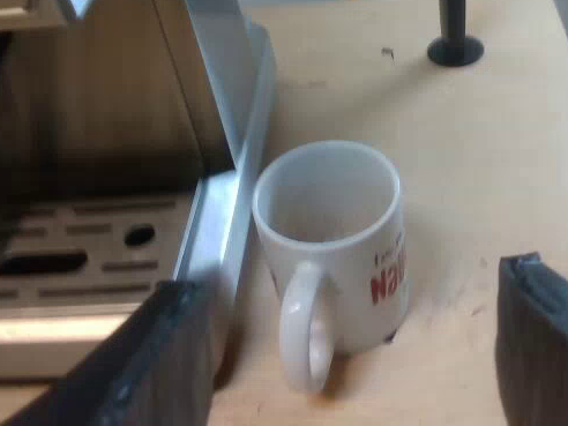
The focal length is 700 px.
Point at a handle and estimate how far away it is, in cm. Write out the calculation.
Location: (308, 315)
Edge pixels: (307, 262), (307, 391)
Size in the image = 391 - 262 = 129 px
Real size ≈ 6.5 cm
Distance from the camera = focal length · real size / size in the image = 700 · 6.5 / 129 = 35.3 cm
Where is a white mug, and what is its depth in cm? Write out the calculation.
Location: (327, 206)
Edge pixels: (316, 143), (356, 351)
Size in the image = √((356 - 316)² + (351 - 143)²) = 212 px
Real size ≈ 12.2 cm
Distance from the camera = focal length · real size / size in the image = 700 · 12.2 / 212 = 40.3 cm
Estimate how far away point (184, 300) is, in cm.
10.8
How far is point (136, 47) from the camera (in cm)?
41.4
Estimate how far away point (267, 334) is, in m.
0.427
